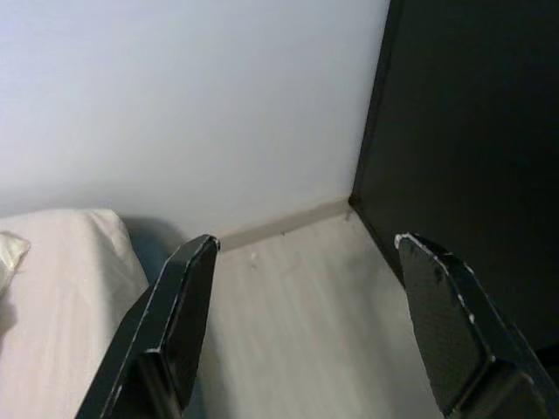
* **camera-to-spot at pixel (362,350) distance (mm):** 794
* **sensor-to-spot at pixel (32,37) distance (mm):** 425
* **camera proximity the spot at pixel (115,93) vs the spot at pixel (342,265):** spot at pixel (115,93)
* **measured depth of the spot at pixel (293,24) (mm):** 531
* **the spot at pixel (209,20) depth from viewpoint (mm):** 482
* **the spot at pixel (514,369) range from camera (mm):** 63
